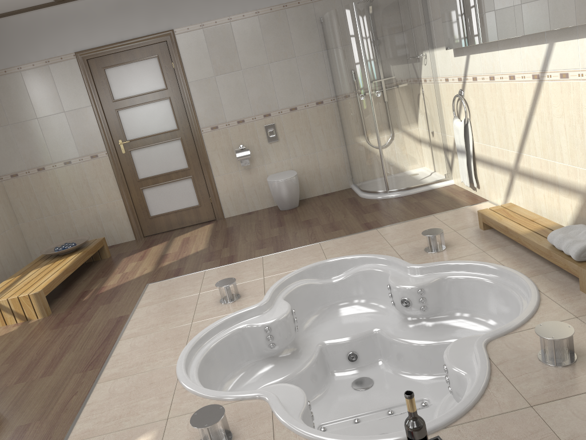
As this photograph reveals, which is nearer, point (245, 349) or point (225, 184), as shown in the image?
point (245, 349)

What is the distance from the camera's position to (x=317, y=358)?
340 cm

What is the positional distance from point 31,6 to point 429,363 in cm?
489

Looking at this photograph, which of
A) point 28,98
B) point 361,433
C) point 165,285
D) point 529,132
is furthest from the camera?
point 28,98

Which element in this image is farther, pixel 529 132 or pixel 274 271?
pixel 274 271

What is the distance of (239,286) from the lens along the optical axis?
3.78 metres

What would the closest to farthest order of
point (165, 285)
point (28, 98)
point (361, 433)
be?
point (361, 433) < point (165, 285) < point (28, 98)

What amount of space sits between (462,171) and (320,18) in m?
2.24

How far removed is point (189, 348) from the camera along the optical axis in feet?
9.77

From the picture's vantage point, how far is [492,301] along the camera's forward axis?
3.12 m

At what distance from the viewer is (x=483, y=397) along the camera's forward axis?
6.67ft

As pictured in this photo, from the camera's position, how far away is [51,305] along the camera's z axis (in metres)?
4.36

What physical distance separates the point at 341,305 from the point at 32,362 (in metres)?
2.16

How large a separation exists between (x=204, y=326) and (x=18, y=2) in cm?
367

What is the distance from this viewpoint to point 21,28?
5275 millimetres

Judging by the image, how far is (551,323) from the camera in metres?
2.19

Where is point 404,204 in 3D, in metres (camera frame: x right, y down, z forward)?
(1.06, -0.15, 4.85)

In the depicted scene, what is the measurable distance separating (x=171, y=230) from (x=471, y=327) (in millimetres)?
3780

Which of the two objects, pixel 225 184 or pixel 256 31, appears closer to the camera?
pixel 256 31

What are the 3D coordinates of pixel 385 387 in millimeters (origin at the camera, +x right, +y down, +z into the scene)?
(601, 1081, 3278)

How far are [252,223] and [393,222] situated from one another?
5.43 ft

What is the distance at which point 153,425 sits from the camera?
2.36 metres

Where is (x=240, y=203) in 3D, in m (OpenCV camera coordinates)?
(-0.62, -0.19, 5.92)
